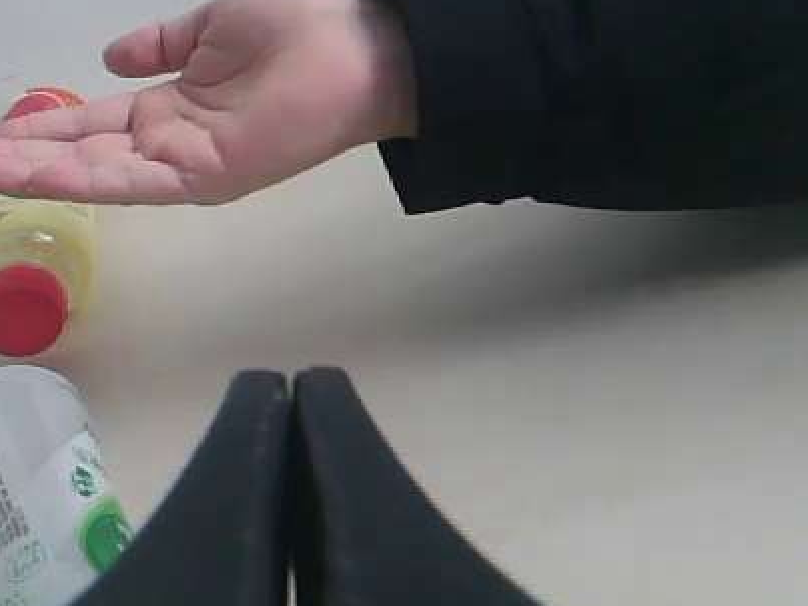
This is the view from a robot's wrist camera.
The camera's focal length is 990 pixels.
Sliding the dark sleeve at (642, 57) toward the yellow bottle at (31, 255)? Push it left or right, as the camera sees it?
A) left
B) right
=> A) left
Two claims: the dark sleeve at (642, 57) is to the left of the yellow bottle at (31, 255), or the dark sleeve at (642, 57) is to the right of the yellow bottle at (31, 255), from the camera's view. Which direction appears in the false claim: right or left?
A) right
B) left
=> B) left
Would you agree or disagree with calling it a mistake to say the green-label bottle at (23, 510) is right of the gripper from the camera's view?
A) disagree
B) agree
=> B) agree
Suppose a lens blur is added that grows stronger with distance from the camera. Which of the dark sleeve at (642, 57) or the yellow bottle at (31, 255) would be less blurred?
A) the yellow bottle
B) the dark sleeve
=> B) the dark sleeve
